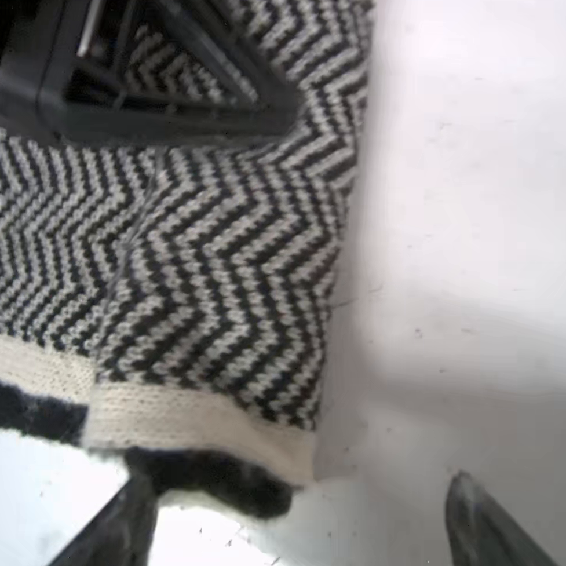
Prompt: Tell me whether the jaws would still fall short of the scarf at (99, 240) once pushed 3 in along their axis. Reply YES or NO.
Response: YES

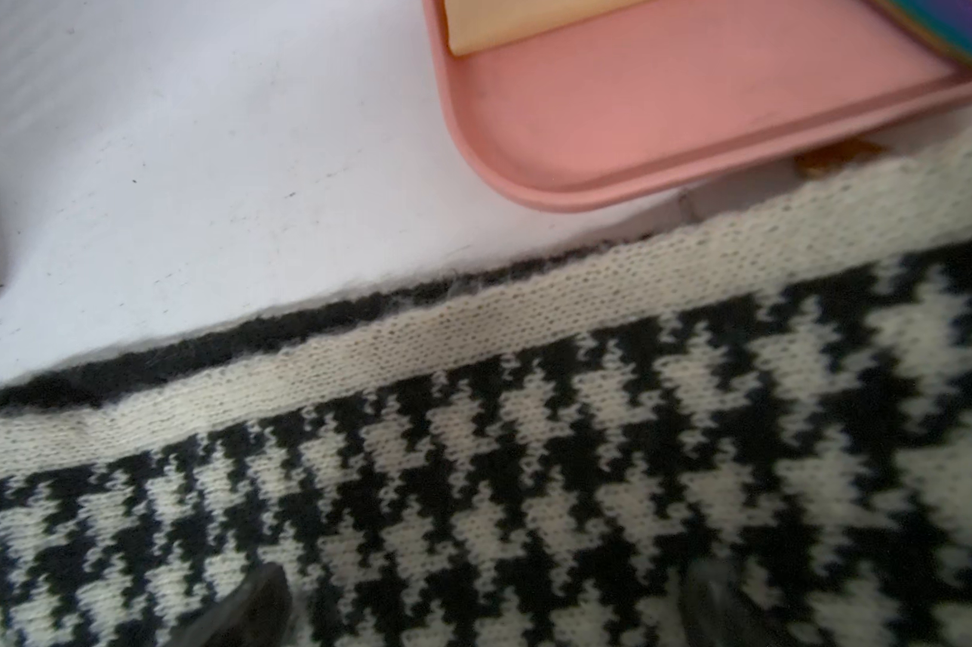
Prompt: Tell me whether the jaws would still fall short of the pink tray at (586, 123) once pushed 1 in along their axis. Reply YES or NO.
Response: YES

